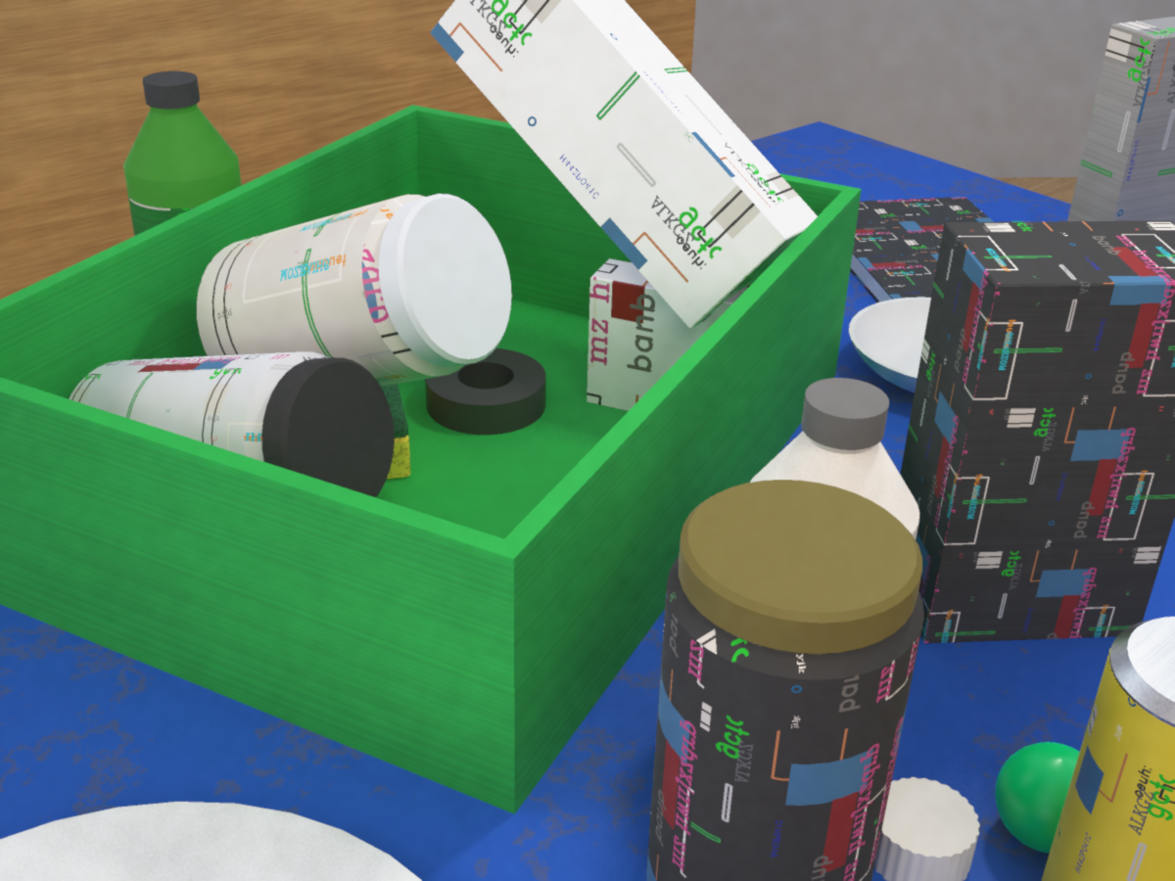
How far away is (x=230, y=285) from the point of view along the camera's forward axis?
0.645 meters

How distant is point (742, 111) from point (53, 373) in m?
3.095

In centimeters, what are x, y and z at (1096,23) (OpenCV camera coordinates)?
(133.9, -109.7, 350.4)

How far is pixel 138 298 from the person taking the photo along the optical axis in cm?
66.9

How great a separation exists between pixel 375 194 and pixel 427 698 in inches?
16.83

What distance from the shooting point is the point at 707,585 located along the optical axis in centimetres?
38.2

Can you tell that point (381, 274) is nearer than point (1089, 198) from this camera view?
Yes

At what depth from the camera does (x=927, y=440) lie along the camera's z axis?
1.923ft

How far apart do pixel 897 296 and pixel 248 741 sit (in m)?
0.533

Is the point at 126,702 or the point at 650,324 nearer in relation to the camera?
the point at 126,702

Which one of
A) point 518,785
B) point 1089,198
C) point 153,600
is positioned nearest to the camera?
point 518,785

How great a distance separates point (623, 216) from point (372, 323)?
0.167 meters

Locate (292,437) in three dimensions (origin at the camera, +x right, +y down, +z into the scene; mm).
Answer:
(-122, -1, 552)

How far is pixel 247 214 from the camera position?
2.390 ft

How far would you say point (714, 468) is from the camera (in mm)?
629

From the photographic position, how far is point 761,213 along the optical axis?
2.186 feet

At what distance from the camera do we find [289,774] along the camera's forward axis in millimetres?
520
